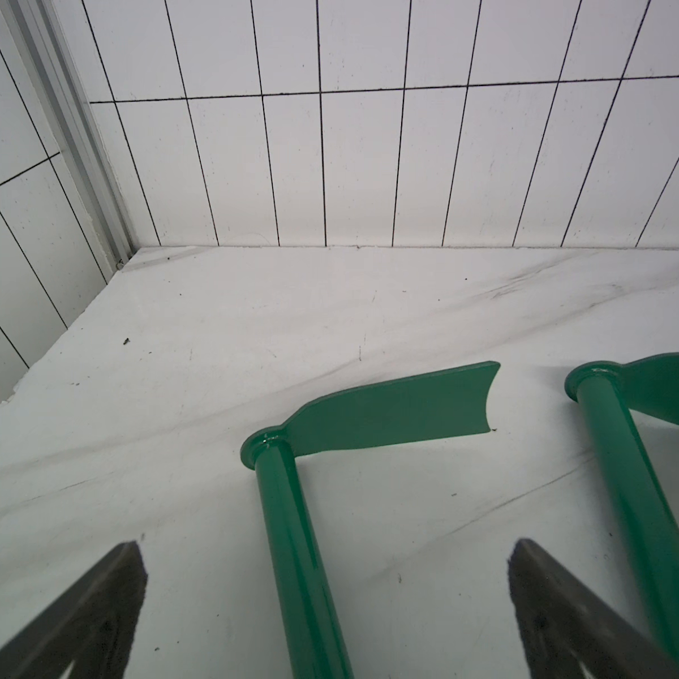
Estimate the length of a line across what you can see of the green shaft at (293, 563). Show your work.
Physical size ≈ 2.0 cm
Edge pixels: (274, 569), (320, 556)
Size in pixels = √((320 − 274)² + (569 − 556)²) = 48 px
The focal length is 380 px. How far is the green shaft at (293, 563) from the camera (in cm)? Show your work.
Depth = focal length × physical size / size in pixels = 380 × 2.0 / 48 = 15.8 cm
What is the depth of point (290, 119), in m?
0.37
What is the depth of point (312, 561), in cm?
16.3
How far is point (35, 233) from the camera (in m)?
0.35
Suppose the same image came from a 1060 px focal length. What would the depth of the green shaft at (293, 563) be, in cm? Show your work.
Depth = focal length × physical size / size in pixels = 1060 × 2.0 / 48 = 44.2 cm
